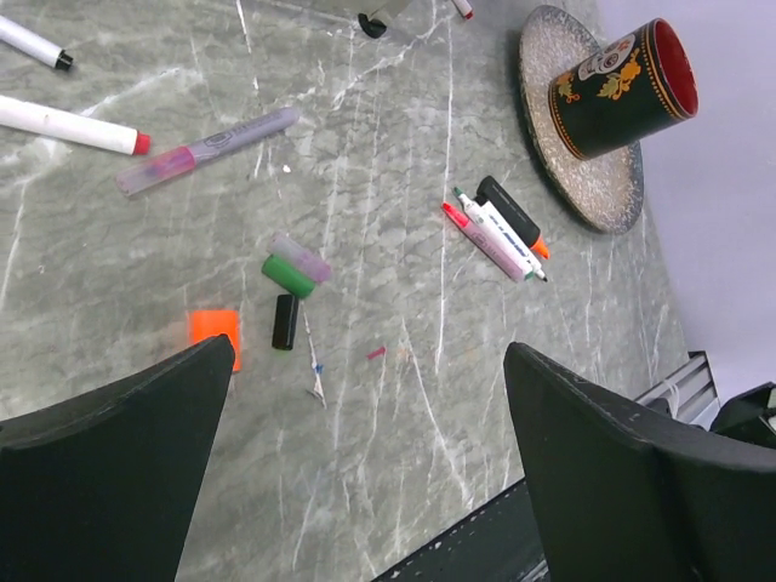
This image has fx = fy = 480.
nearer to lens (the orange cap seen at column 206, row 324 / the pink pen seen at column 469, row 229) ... The orange cap
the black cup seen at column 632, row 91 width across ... 4 in
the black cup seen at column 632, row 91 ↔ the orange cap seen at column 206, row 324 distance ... 18 in
